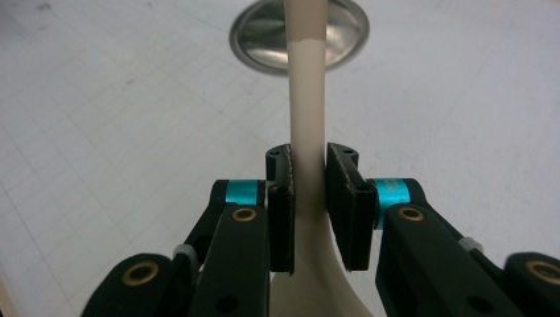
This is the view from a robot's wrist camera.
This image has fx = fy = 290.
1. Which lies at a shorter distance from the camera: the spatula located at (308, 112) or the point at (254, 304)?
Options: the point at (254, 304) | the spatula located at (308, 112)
the point at (254, 304)
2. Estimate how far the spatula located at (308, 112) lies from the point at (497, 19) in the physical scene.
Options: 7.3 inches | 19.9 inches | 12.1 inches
12.1 inches
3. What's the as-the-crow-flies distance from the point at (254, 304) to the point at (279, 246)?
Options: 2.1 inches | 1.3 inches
1.3 inches
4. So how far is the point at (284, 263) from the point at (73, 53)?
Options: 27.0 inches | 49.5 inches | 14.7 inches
14.7 inches
